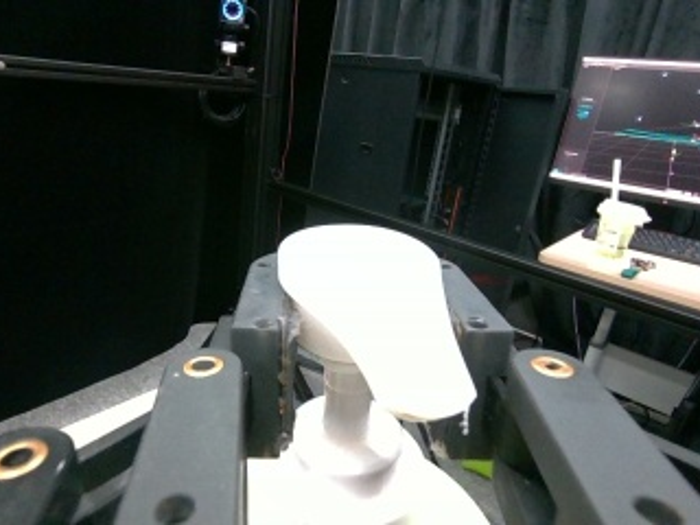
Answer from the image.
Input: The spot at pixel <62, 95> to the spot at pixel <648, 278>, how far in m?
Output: Approx. 1.39 m
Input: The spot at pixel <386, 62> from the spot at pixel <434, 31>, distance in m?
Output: Approx. 0.62 m
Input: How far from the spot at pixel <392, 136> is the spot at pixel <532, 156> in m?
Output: Approx. 0.43 m
